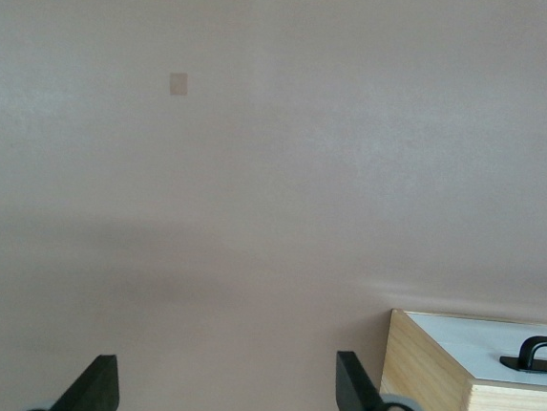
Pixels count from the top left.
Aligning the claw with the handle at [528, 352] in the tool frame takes 30.6 cm to the right and 9.9 cm down.
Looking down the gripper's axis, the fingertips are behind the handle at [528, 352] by 22.2 cm.
